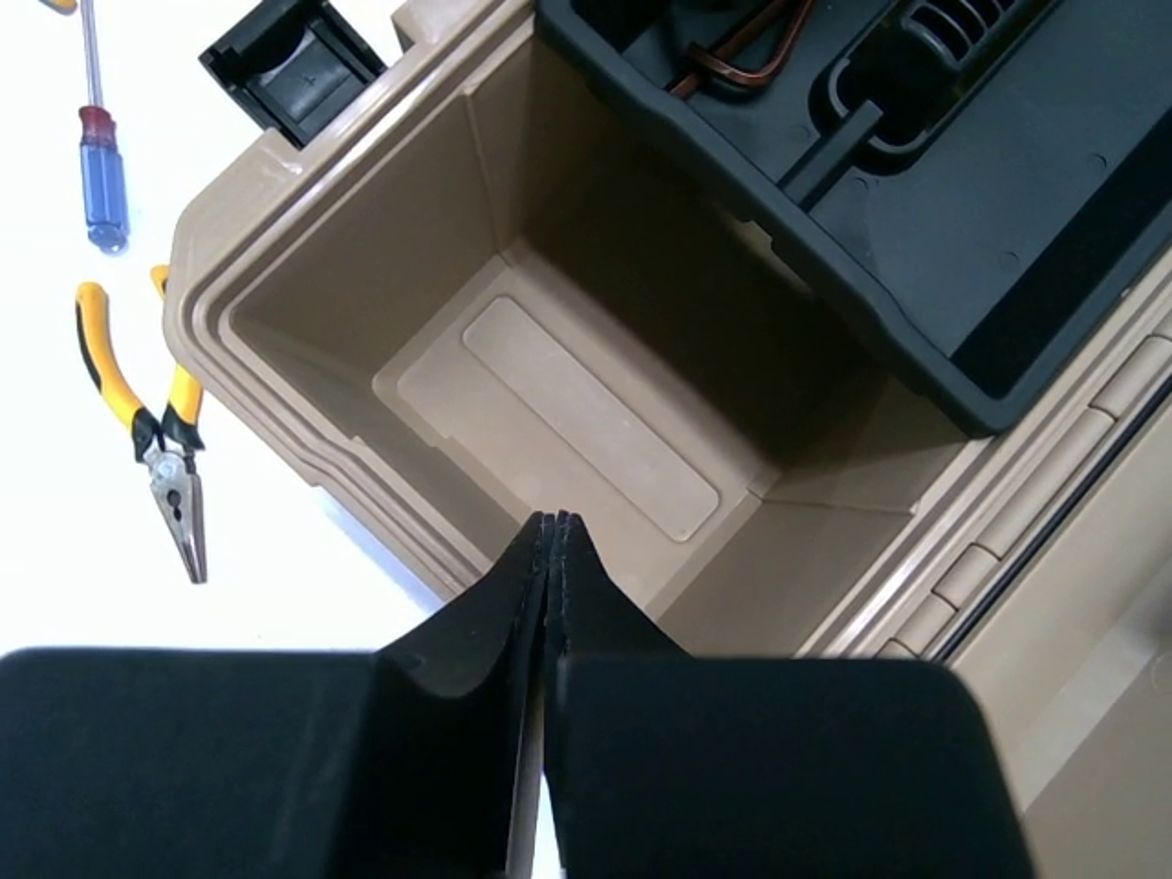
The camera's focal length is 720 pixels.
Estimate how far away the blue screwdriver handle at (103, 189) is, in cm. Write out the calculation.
Actual size: about 7.7 cm
Edge pixels: (96, 106), (110, 252)
Size in the image = sqrt((110 - 96)^2 + (252 - 106)^2) = 147 px
Distance from the camera = focal length * actual size / size in the image = 720 * 7.7 / 147 = 37.7 cm
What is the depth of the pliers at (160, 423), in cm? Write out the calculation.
Actual size: about 3.9 cm
Edge pixels: (131, 438), (200, 404)
Size in the image = sqrt((200 - 131)^2 + (438 - 404)^2) = 77 px
Distance from the camera = focal length * actual size / size in the image = 720 * 3.9 / 77 = 36.5 cm
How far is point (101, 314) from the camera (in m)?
0.372
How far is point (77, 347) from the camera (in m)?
0.377
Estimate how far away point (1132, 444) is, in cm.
21.3
